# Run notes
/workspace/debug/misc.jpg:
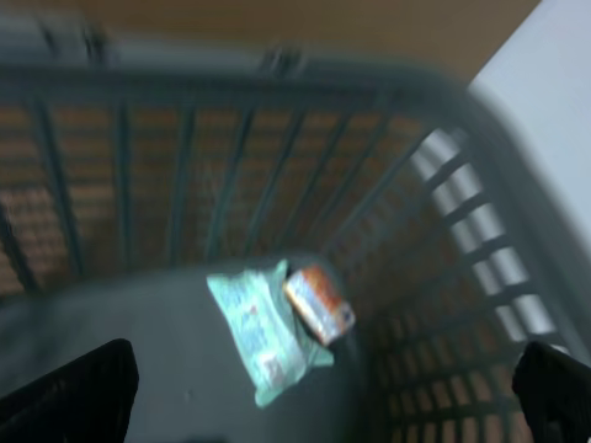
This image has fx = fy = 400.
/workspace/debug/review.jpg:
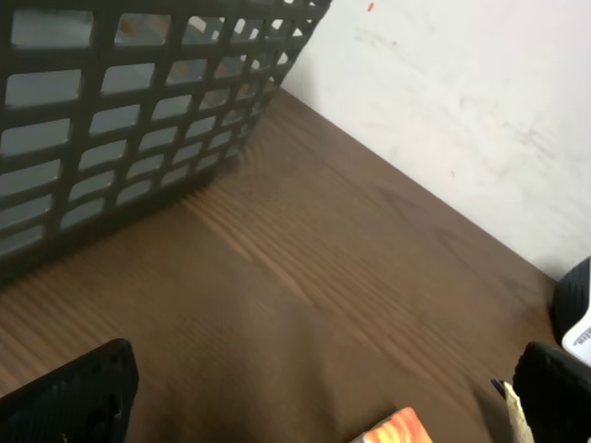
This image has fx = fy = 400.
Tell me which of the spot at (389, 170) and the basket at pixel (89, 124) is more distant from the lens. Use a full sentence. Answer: Comparing the basket at pixel (89, 124) and the spot at (389, 170), the more distant object is the spot at (389, 170).
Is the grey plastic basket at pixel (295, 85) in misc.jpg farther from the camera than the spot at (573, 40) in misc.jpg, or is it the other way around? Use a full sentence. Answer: Of the grey plastic basket at pixel (295, 85) in misc.jpg and the spot at (573, 40) in misc.jpg, the more remote from the camera is the spot at (573, 40) in misc.jpg.
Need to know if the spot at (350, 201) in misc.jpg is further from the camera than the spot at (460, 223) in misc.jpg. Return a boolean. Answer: True
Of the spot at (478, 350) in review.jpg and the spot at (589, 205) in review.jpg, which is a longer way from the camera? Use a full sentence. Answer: Between the spot at (478, 350) in review.jpg and the spot at (589, 205) in review.jpg, the greater distance from the camera belongs to the spot at (589, 205) in review.jpg.
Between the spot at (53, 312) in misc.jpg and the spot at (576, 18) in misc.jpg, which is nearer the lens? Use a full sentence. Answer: Out of the spot at (576, 18) in misc.jpg and the spot at (53, 312) in misc.jpg, closest to the camera is the spot at (53, 312) in misc.jpg.
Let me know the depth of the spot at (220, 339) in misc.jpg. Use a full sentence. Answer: Looking through the camera, the spot at (220, 339) in misc.jpg is about 15 in away.
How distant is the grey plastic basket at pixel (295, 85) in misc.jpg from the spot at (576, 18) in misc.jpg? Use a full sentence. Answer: The Euclidean distance from the spot at (576, 18) in misc.jpg to the grey plastic basket at pixel (295, 85) in misc.jpg measures 15 in.
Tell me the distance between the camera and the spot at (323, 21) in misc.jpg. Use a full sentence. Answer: The distance from the camera to the spot at (323, 21) in misc.jpg is 14 in.
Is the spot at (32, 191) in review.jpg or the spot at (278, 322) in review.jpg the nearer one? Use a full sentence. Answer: Looking at the spot at (32, 191) in review.jpg and the spot at (278, 322) in review.jpg, the camera sits closer to the spot at (32, 191) in review.jpg.
